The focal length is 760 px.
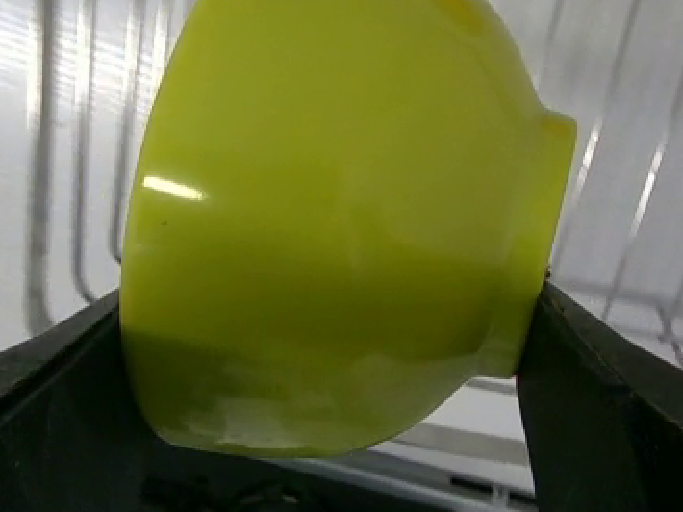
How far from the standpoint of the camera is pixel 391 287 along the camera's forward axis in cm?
11.2

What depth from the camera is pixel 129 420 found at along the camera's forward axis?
12.4 centimetres

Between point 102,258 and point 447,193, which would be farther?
point 102,258

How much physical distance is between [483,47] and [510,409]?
31.1 centimetres

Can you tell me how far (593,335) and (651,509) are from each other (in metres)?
0.038

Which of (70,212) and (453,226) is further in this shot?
(70,212)

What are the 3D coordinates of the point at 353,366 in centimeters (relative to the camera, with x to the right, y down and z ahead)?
(0.2, 1.7, 11.7)

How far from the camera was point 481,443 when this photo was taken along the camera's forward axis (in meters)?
0.416

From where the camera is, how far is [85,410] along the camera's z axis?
106 millimetres

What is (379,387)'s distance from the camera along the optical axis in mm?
121

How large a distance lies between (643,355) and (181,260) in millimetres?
64

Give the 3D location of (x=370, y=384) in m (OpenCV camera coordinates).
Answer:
(0.005, 0.020, 0.120)

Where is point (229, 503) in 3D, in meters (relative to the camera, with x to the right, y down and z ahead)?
(-0.063, 0.139, 0.441)

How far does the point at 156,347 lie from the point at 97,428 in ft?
0.045

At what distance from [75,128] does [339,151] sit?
292 millimetres

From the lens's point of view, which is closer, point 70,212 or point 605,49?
point 605,49

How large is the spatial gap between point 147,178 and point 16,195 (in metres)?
0.310

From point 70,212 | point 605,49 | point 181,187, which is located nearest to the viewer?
point 181,187

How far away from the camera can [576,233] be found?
1.180ft

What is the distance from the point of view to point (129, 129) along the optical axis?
0.361m

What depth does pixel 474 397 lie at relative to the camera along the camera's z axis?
401 millimetres

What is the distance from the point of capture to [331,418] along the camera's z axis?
0.124 m

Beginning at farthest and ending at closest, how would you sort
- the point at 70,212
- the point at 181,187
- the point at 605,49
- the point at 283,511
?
1. the point at 283,511
2. the point at 70,212
3. the point at 605,49
4. the point at 181,187
